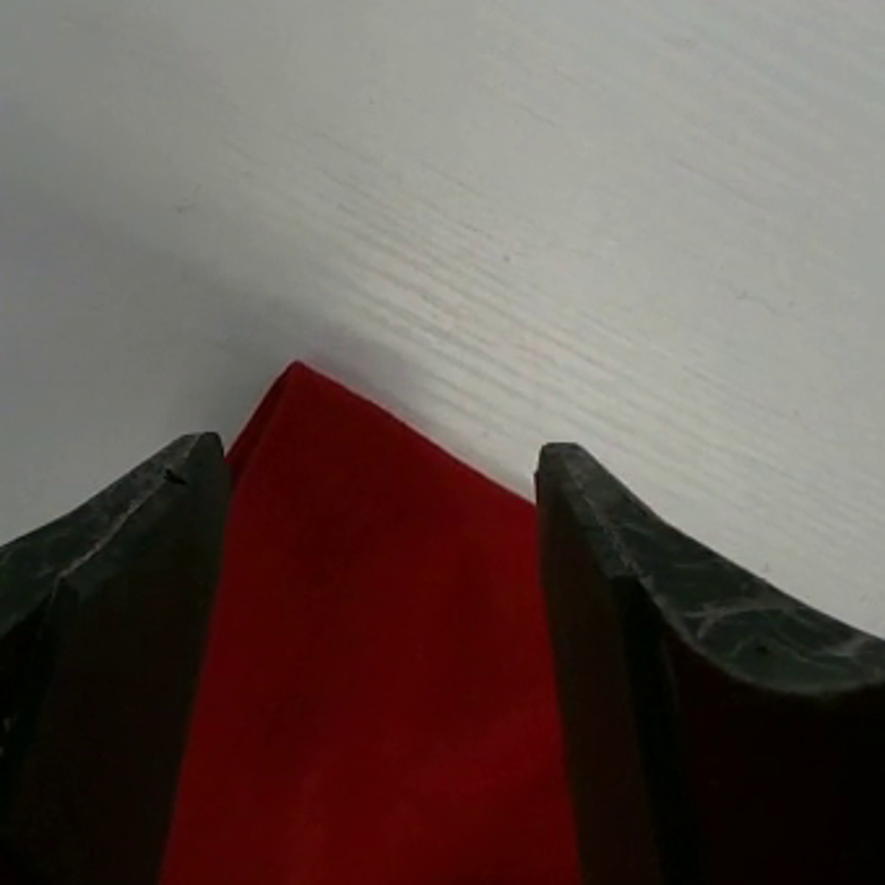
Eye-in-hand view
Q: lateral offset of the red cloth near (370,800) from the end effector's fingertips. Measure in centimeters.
0.3 cm to the left
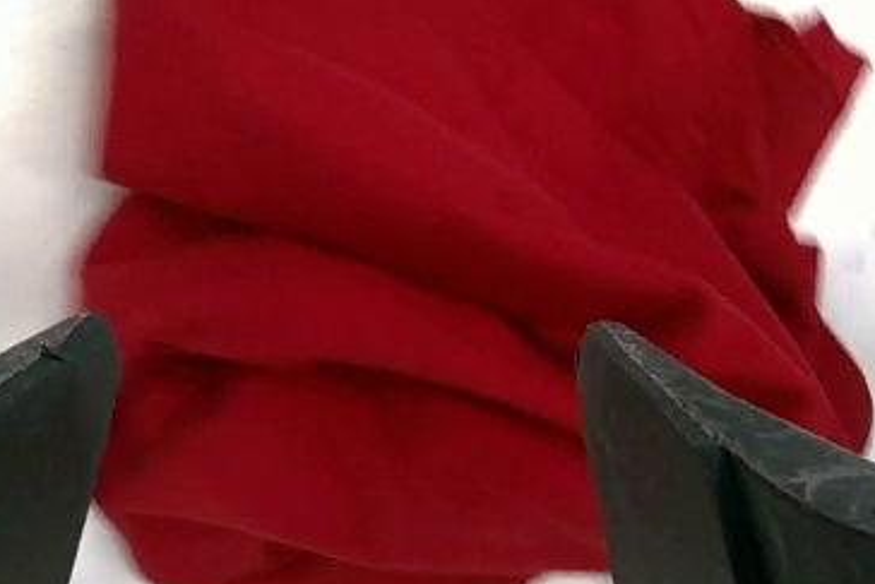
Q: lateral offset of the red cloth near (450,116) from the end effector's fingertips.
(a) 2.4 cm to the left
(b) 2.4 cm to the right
b
